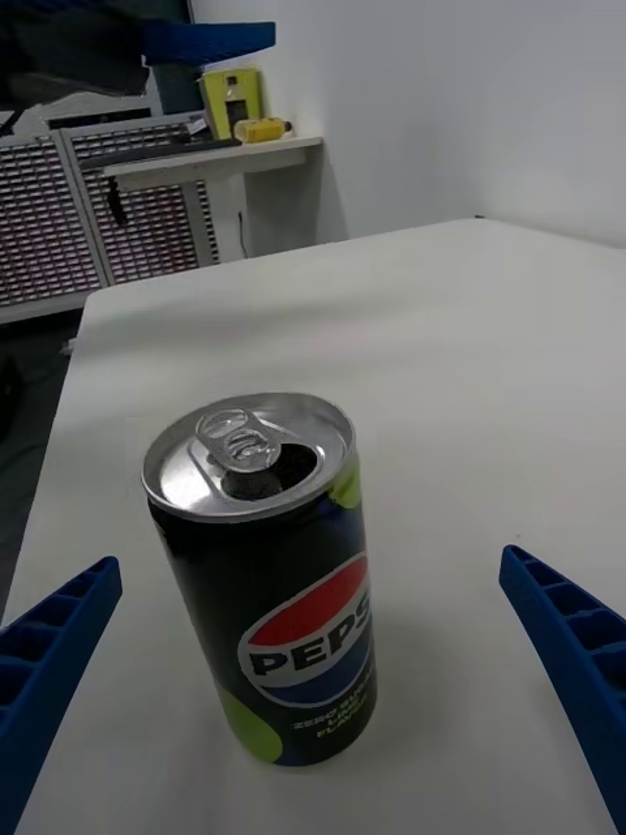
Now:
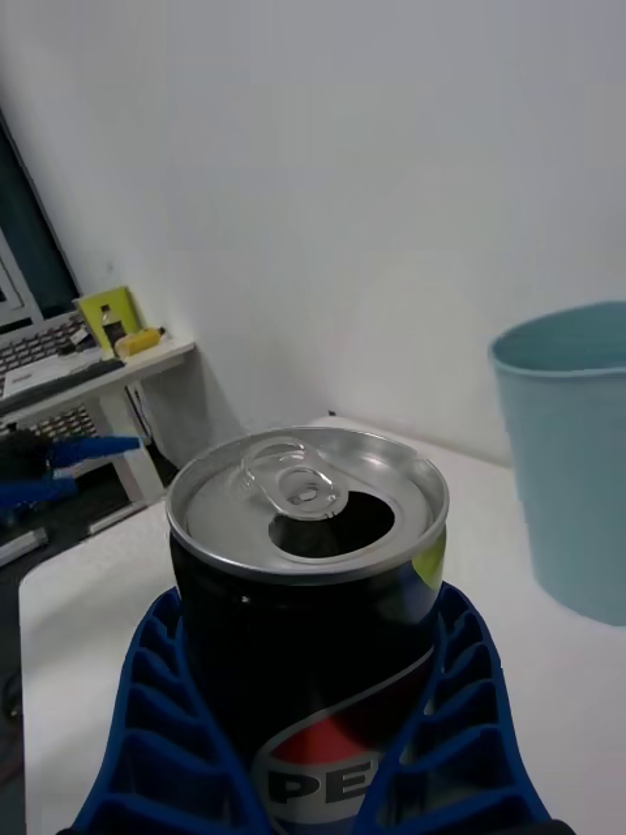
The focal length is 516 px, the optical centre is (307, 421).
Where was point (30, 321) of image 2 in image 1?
[149, 113]
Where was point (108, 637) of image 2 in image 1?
[168, 345]
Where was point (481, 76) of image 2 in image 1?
out of view
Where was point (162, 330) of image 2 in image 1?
[288, 125]
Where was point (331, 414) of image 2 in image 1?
[475, 220]
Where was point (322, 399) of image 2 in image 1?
[471, 204]
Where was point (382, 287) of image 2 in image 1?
out of view
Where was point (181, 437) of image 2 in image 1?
hidden
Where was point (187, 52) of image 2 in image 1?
out of view
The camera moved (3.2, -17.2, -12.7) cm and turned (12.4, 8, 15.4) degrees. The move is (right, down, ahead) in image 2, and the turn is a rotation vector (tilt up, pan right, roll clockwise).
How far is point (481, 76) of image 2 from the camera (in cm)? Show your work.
Match in image 1: out of view, so can't triangulate
Estimated depth ≈ 47.5 cm
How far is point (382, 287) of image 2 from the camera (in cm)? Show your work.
Match in image 1: out of view, so can't triangulate
Estimated depth ≈ 73.6 cm
